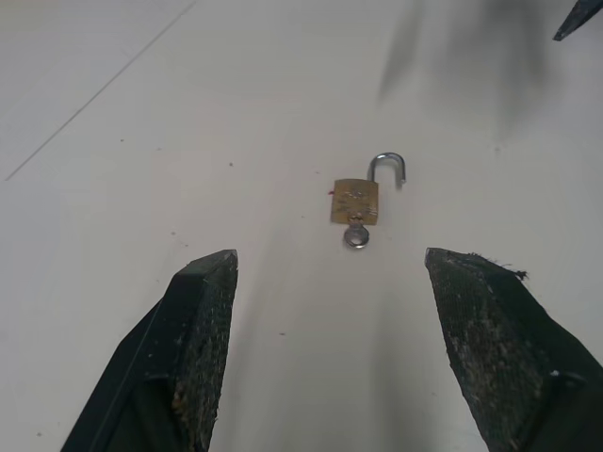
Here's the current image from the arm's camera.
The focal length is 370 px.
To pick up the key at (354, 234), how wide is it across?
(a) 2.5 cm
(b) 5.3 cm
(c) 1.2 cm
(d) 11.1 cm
c
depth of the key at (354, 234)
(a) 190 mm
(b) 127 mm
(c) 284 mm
a
